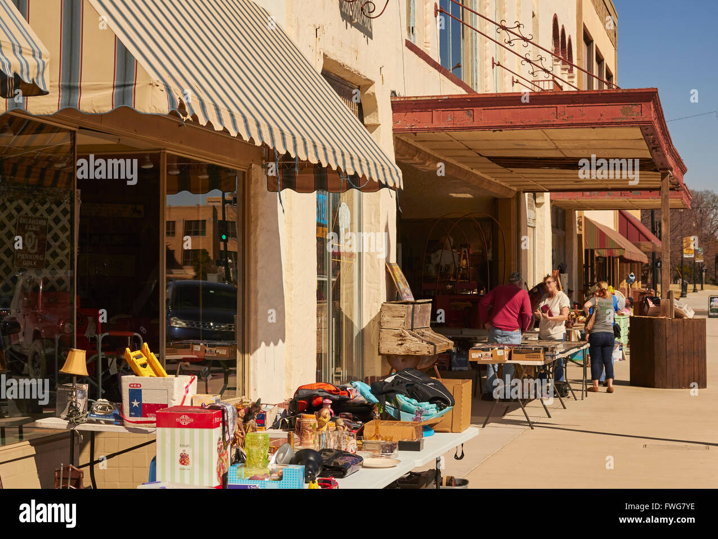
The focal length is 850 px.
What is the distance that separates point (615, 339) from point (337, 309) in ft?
34.0

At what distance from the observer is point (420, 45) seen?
15003 millimetres

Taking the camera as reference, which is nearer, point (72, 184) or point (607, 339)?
point (72, 184)

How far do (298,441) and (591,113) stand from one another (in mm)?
7261

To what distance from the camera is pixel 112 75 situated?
520 cm

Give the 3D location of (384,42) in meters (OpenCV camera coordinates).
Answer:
(0.38, -3.37, 12.60)

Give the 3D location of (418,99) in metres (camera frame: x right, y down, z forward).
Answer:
(0.87, -2.49, 12.46)

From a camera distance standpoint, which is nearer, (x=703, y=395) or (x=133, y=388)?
(x=133, y=388)

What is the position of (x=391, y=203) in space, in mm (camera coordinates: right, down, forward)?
(486, -984, 12642)

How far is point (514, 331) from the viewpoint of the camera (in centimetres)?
1243

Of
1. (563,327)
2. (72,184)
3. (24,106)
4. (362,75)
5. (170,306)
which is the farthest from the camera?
(563,327)

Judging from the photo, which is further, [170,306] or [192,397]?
[170,306]

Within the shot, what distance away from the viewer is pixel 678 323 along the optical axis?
14239 millimetres

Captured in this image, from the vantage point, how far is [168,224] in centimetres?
806

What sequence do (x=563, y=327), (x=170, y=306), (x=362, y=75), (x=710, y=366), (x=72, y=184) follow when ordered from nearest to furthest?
(x=72, y=184)
(x=170, y=306)
(x=362, y=75)
(x=563, y=327)
(x=710, y=366)

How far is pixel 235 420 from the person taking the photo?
17.9 feet

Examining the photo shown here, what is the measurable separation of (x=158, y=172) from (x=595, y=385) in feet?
29.3

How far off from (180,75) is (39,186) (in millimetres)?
1818

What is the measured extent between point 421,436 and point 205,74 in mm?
2955

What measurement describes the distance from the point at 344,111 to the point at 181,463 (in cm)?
528

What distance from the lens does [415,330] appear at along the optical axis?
11.9 metres

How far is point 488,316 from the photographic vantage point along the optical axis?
41.9 feet

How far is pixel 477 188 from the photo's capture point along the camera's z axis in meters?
19.4
